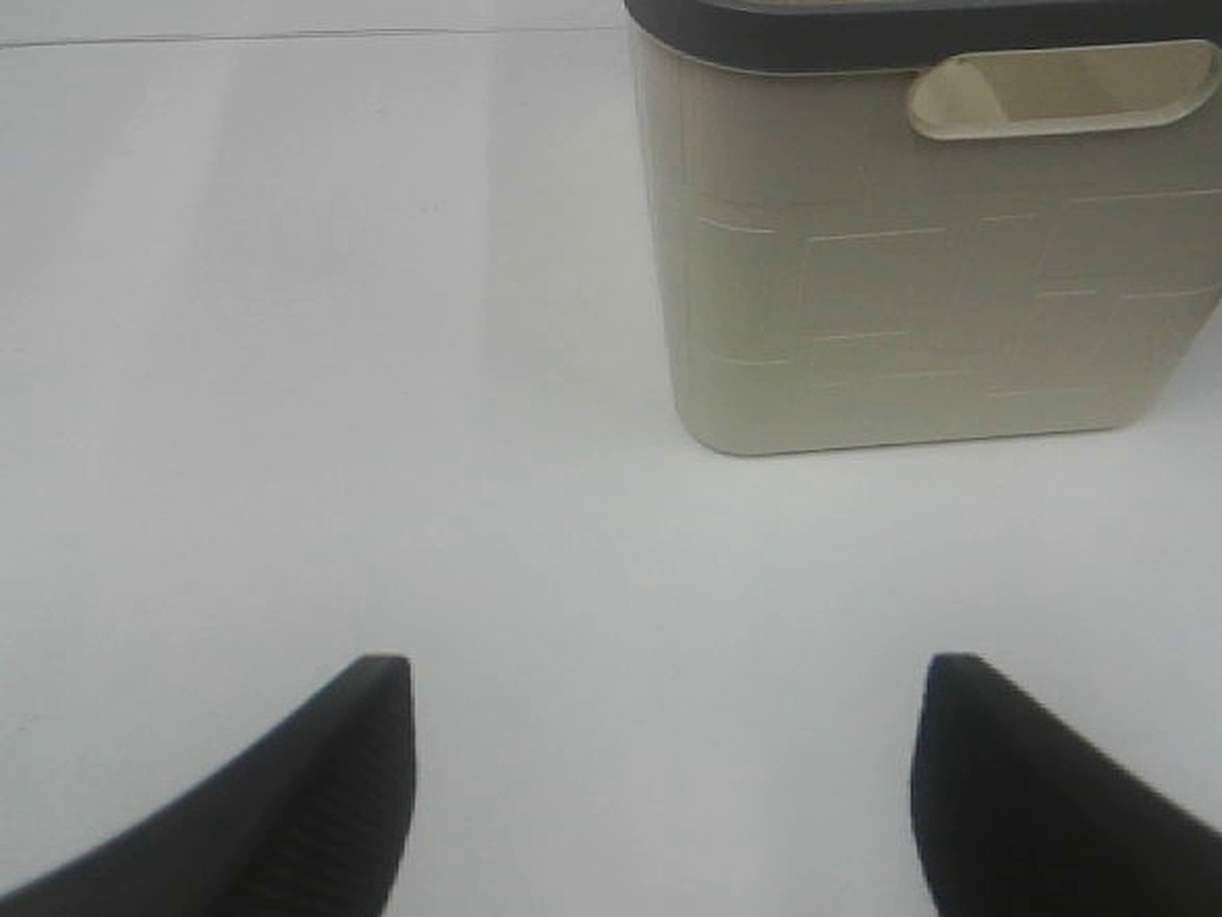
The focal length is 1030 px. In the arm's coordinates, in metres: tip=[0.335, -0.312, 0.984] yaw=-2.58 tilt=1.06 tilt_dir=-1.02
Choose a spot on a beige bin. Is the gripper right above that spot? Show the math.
Beige bin: pixel (945, 249)
Spot straight below the gripper: below the picture
Offset right in the picture ≈ 0.101 m
Offset up in the picture ≈ 0.227 m
Picture right, in the arm's axes = (cos(yaw), sin(yaw)) = (cos(-2.58), sin(-2.58)) = (-0.846, -0.533)
Picture up, in the arm's axes = (-sin(yaw), cos(yaw)) = (0.533, -0.846)
Move = offset right * picture right + offset up * picture up = 0.101 * (-0.846, -0.533) + 0.227 * (0.533, -0.846) = (0.036, -0.246) m
Goal = tip + move = (0.335, -0.312) + (0.036, -0.246) = (0.371, -0.558) m
Distance to move = sqrt(0.036^2 + (-0.246)^2) = 0.249 m
Lined up (within 0.02 m)? 0.249 >= 0.02, so no
